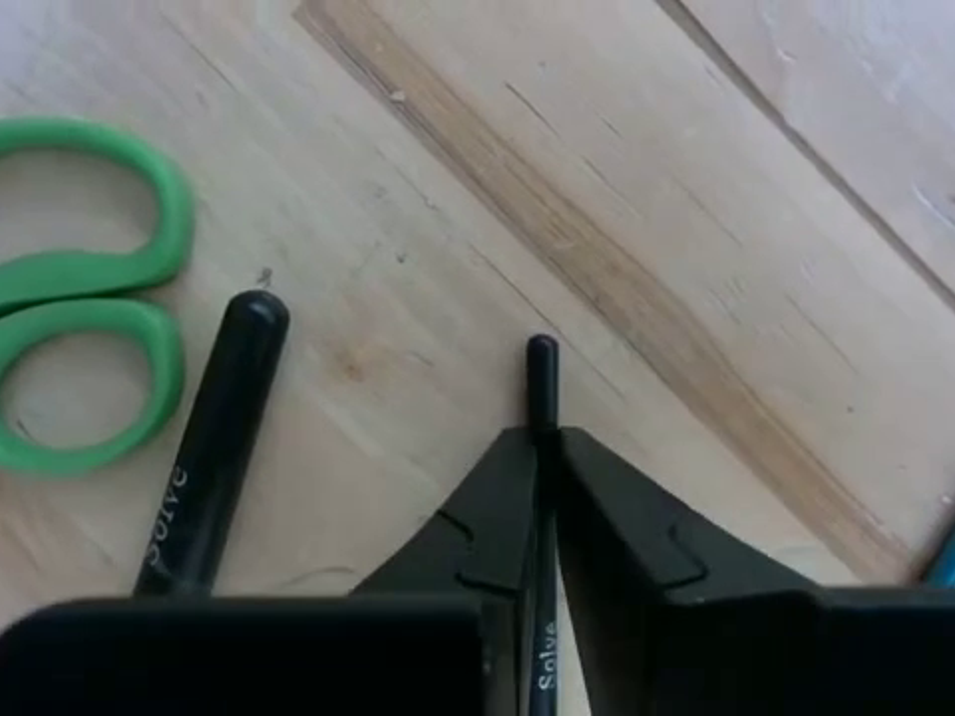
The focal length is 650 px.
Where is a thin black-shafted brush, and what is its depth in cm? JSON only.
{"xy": [542, 378], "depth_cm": 10.4}
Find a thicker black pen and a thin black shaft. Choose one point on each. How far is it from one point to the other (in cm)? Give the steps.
Thicker black pen: at (215, 448), depth ≈ 10.0 cm
Thin black shaft: at (542, 422), depth ≈ 10.5 cm
Difference in the image plane ≈ 5.1 cm
Depth difference = 10.5 − 10.0 = 0.5 cm
Distance = √(difference in the image plane² + depth difference²) = √(5.1² + 0.5²) = 5.1 cm
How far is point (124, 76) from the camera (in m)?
0.100
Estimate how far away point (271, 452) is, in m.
0.106
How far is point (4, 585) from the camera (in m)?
0.107
